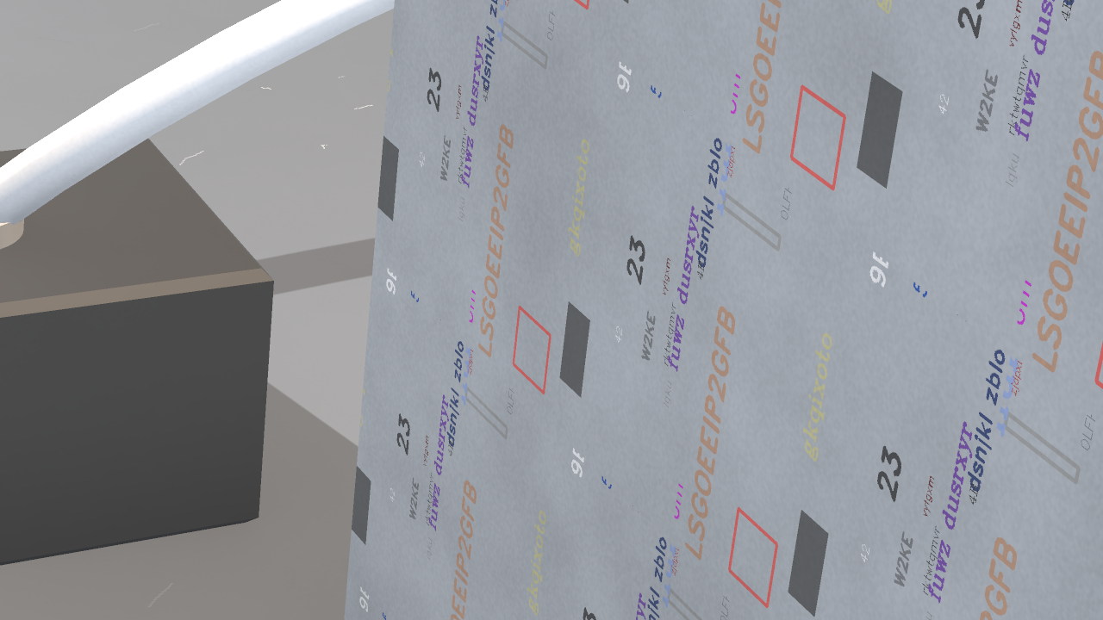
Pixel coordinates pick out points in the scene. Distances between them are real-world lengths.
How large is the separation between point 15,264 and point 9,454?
0.036 metres

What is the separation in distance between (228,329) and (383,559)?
0.217ft

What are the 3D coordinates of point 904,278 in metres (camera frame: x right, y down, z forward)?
(0.045, -0.004, 0.379)

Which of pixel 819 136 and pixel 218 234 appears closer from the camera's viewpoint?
pixel 819 136

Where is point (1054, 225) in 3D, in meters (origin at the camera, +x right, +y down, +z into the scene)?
(0.060, -0.010, 0.351)

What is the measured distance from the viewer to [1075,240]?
34.8cm

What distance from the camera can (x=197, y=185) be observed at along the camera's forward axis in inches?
29.09

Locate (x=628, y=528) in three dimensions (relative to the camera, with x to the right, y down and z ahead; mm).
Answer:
(12, 33, 452)

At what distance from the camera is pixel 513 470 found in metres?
0.483

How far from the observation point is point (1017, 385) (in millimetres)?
362

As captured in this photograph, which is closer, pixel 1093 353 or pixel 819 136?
pixel 1093 353

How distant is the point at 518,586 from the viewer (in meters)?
0.487

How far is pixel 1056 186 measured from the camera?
1.146 ft

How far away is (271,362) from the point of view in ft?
2.166

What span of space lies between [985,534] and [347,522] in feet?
0.824

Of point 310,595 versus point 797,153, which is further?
point 310,595

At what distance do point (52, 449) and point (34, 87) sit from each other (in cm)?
23.6

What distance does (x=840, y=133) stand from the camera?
0.387m

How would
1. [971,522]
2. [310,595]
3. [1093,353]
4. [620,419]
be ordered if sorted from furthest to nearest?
1. [310,595]
2. [620,419]
3. [971,522]
4. [1093,353]

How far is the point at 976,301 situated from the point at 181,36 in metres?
0.490

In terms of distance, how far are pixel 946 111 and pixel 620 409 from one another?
0.099 m

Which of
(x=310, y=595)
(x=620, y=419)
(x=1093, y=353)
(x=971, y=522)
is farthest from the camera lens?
(x=310, y=595)

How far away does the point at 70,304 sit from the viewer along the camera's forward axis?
0.555 metres
